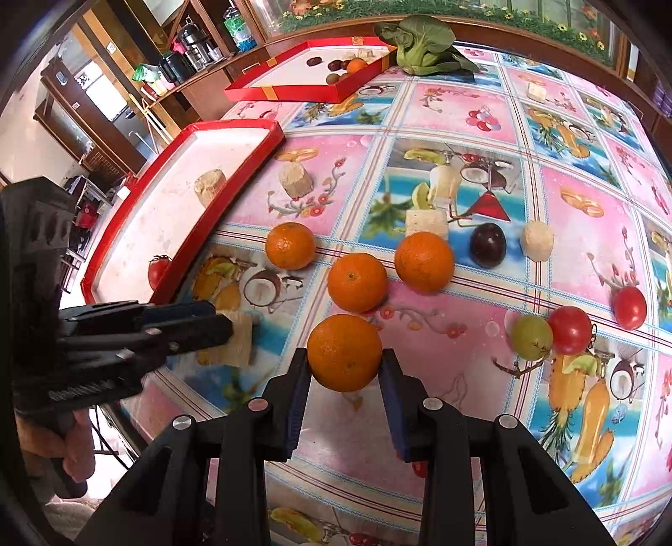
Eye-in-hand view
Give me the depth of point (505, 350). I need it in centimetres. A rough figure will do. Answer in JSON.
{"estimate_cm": 13}
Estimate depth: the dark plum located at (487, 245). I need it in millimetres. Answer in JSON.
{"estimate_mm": 138}
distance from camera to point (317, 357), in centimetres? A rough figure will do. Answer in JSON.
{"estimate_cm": 11}
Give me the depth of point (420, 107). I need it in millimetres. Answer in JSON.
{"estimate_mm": 236}
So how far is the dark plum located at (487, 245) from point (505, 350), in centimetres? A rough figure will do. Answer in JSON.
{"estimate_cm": 6}
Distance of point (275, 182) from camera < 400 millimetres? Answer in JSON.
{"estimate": true}
